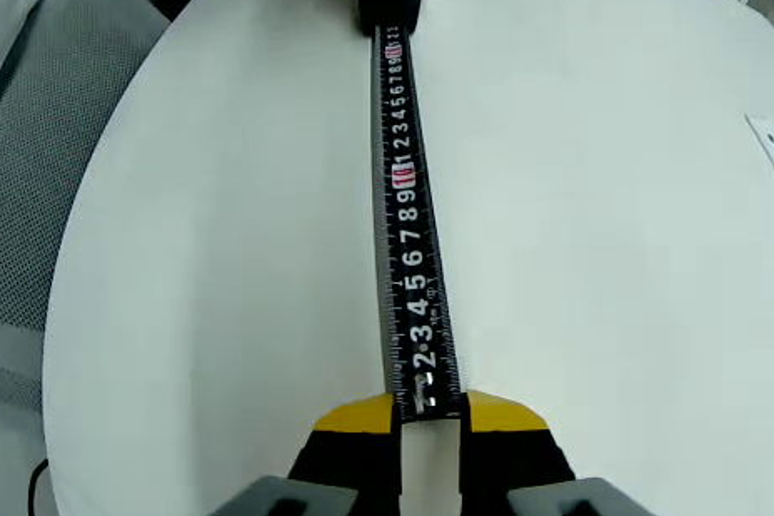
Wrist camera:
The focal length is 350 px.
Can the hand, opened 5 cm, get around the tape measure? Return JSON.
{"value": true}
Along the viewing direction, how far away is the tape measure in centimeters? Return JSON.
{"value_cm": 11.4}
